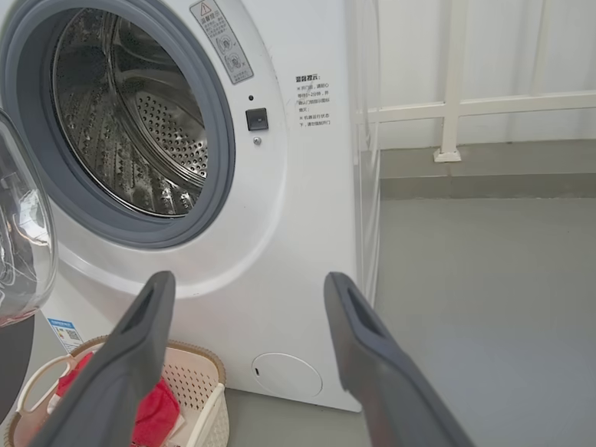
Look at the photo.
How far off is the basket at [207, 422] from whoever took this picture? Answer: about 40.8 cm
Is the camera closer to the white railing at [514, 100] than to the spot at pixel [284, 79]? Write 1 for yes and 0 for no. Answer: 0
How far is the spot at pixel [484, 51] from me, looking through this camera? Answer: about 94.7 cm
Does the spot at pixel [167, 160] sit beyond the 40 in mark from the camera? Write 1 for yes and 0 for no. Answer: 0
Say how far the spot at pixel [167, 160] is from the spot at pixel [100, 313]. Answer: about 30.6 cm
